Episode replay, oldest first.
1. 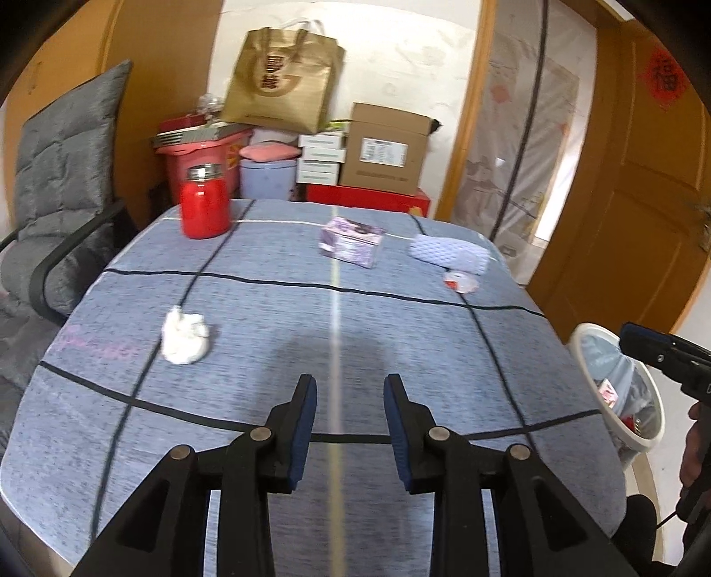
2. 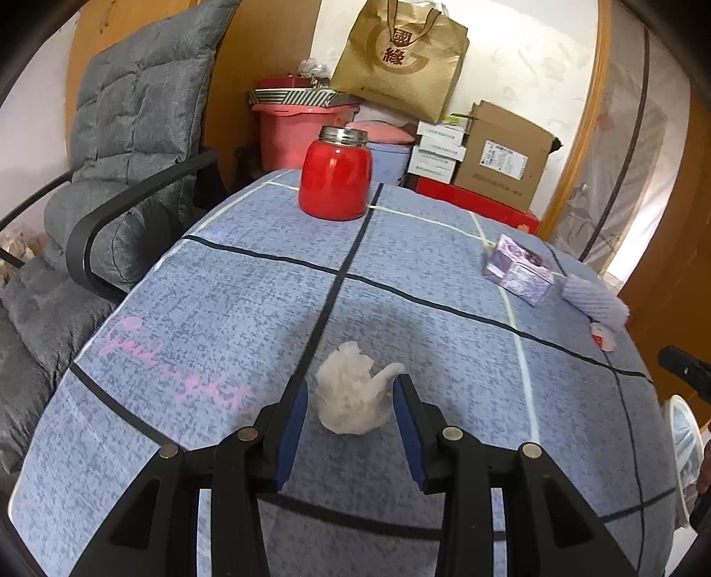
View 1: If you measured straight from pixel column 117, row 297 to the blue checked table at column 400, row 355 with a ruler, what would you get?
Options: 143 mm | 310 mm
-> 310 mm
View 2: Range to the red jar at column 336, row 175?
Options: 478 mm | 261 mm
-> 261 mm
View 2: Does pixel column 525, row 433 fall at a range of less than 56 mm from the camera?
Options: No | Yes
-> No
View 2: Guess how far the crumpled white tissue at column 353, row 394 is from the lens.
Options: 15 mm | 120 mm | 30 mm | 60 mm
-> 120 mm
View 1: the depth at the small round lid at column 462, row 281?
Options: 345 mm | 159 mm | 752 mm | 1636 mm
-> 345 mm
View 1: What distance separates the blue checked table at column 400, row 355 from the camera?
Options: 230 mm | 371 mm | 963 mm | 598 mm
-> 230 mm
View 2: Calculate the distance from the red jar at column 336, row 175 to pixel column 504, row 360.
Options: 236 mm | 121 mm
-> 236 mm
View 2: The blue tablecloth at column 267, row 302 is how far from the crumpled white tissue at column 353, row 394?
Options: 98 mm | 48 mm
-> 98 mm
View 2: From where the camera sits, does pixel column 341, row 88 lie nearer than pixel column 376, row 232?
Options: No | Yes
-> No
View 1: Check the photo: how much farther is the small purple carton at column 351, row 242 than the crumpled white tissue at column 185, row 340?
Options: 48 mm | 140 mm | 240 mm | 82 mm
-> 140 mm
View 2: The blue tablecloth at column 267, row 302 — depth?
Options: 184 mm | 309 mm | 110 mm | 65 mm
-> 184 mm
